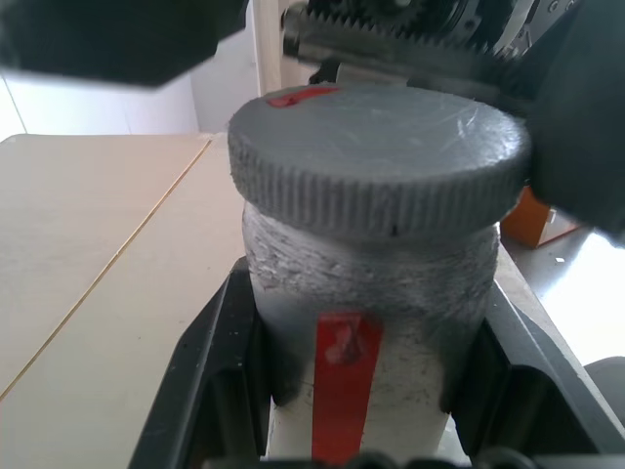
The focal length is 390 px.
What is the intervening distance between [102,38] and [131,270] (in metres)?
0.294

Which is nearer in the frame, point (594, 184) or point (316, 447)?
point (594, 184)

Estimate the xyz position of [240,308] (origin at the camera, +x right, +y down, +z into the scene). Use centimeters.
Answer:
(-1.3, 1.3, 6.8)

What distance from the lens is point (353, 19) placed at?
0.287 ft

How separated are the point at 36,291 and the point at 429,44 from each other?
0.340 metres

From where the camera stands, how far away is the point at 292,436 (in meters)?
0.078

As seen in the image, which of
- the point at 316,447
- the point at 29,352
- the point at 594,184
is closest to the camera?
the point at 594,184

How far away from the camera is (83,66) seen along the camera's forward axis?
6.7 centimetres

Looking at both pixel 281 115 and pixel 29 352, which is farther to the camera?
pixel 29 352

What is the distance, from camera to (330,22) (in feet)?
0.290

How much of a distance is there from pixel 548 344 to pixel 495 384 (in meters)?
0.011

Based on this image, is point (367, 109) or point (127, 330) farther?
point (127, 330)

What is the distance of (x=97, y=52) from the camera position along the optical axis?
6.8 centimetres

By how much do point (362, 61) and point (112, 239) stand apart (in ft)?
1.132

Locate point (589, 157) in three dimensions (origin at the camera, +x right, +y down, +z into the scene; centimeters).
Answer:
(3.8, -1.1, 5.3)

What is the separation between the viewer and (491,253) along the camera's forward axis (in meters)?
0.061

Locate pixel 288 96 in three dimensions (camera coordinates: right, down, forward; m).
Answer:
(-0.004, -0.025, 0.070)

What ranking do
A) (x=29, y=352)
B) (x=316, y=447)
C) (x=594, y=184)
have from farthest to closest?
(x=29, y=352) > (x=316, y=447) > (x=594, y=184)

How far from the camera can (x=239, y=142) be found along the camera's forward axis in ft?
0.184

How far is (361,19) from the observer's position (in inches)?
3.43

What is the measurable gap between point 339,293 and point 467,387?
0.114 feet

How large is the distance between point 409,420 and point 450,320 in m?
0.023

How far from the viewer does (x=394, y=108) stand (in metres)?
0.065
